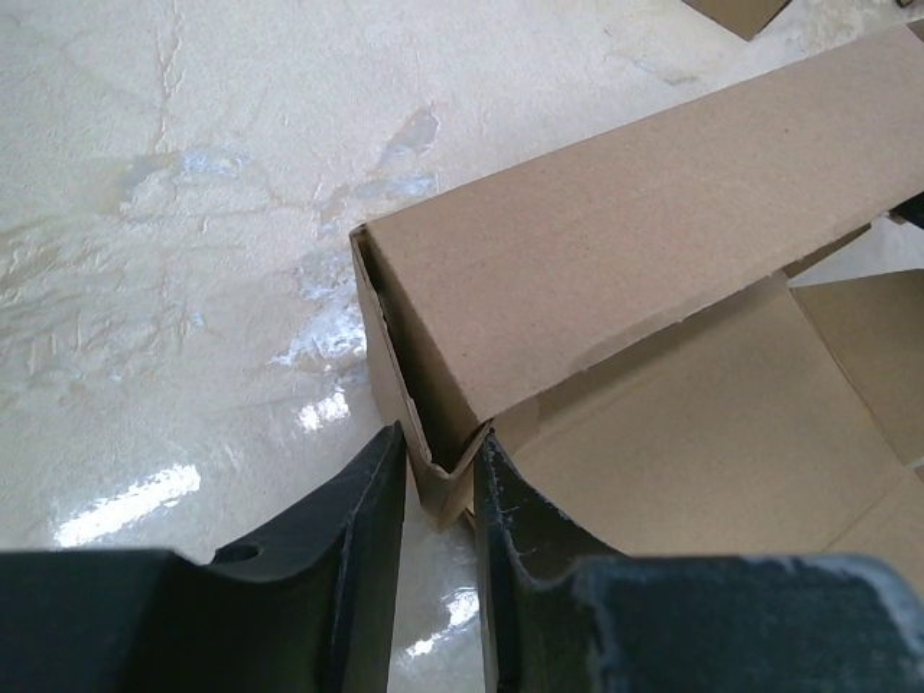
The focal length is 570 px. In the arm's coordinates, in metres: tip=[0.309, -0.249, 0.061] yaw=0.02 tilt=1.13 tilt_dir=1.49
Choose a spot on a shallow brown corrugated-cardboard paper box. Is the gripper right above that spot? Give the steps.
Shallow brown corrugated-cardboard paper box: at (592, 303)
Where the gripper would land: (440, 444)
Error right in the picture ≈ 0.018 m
Error up in the picture ≈ 0.020 m
Picture right, in the arm's axes = (cos(yaw), sin(yaw)) = (cos(0.02), sin(0.02)) = (1.000, 0.020)
Picture up, in the arm's axes = (-sin(yaw), cos(yaw)) = (-0.020, 1.000)
Move = error right * picture right + error up * picture up = 0.018 * (1.000, 0.020) + 0.020 * (-0.020, 1.000) = (0.018, 0.020) m
New position = tip + move = (0.309, -0.249) + (0.018, 0.020) = (0.327, -0.229) m
Distance to move = sqrt(0.018^2 + 0.020^2) = 0.027 m
Lined up (within 0.02 m)? 0.027 >= 0.02, so no
